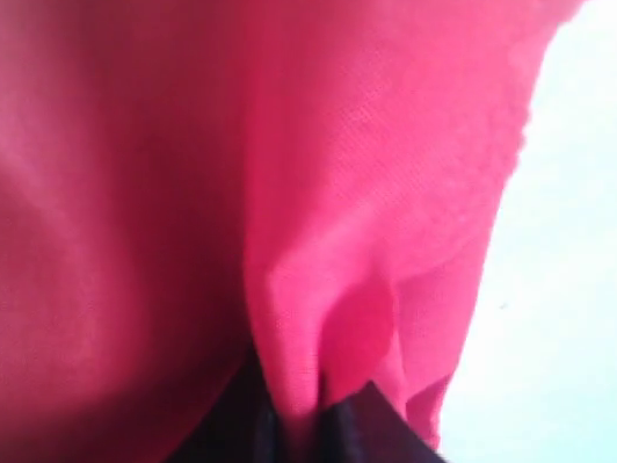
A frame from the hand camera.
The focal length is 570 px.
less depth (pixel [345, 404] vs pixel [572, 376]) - pixel [345, 404]
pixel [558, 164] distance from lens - 13.8 cm
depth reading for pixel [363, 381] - 10.2 cm
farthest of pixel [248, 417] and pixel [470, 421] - pixel [470, 421]
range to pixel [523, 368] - 19.0 cm
